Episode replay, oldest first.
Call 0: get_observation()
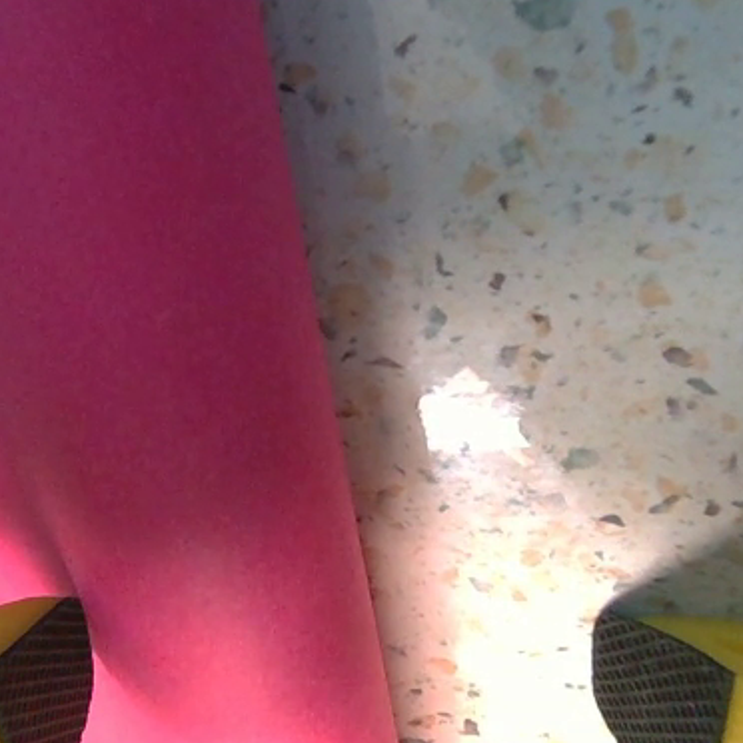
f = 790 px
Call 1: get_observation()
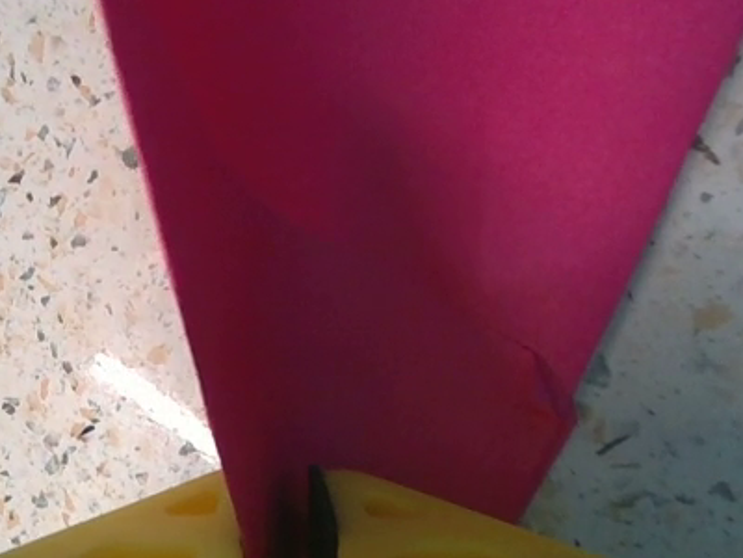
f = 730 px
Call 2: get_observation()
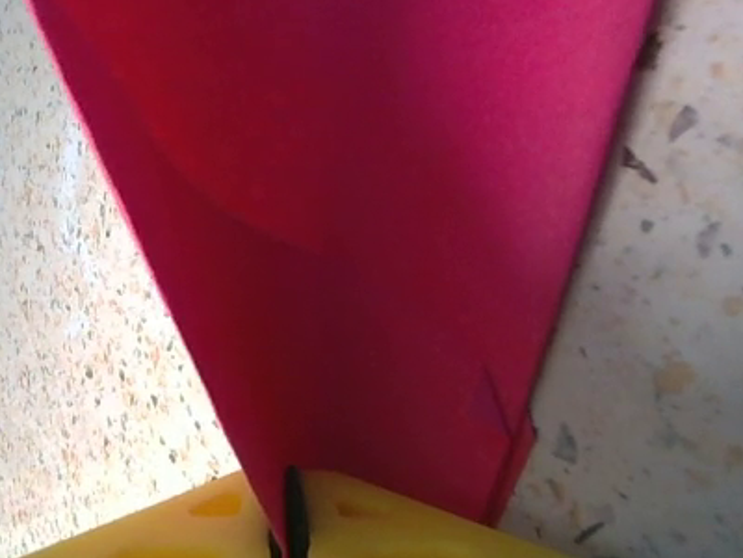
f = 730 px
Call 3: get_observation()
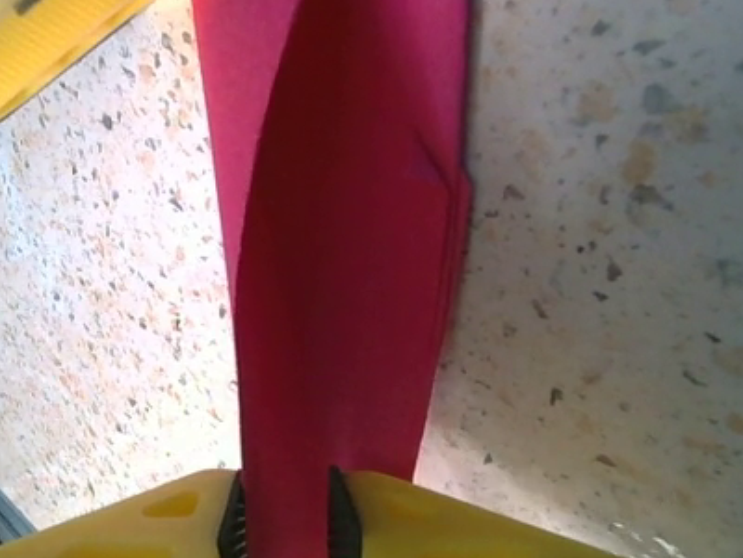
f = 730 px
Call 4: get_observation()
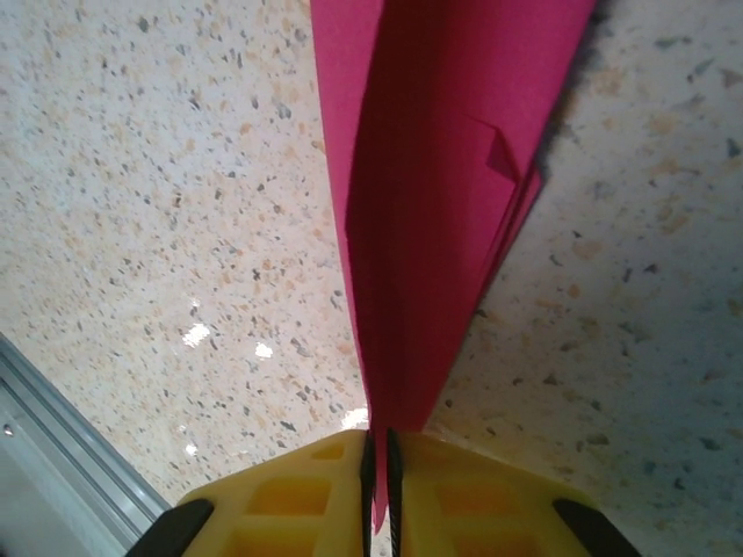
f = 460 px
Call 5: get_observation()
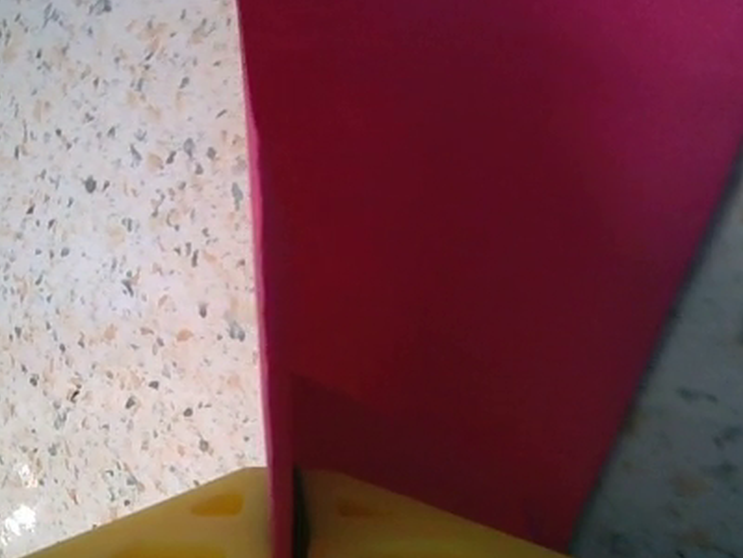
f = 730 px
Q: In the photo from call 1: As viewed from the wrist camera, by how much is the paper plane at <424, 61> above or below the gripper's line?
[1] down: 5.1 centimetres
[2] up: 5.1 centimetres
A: 2
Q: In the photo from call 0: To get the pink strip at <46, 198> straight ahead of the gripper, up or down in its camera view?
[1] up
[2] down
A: 1
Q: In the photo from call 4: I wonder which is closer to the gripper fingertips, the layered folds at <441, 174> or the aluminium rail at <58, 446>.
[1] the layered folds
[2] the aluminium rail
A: 1
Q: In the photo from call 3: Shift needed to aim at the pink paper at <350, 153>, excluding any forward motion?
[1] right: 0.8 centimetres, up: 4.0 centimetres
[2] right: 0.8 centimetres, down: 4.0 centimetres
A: 1
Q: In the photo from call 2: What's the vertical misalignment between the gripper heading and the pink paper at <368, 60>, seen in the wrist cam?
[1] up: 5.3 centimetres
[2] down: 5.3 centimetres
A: 1
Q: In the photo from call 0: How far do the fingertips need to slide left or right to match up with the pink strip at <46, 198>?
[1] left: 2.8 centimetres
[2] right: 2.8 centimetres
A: 1
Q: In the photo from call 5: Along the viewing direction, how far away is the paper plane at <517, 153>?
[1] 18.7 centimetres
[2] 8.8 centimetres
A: 2
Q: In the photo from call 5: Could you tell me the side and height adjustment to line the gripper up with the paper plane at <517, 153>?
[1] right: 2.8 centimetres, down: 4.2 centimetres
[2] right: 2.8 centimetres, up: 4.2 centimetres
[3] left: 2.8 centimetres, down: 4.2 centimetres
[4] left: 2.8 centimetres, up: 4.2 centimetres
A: 2
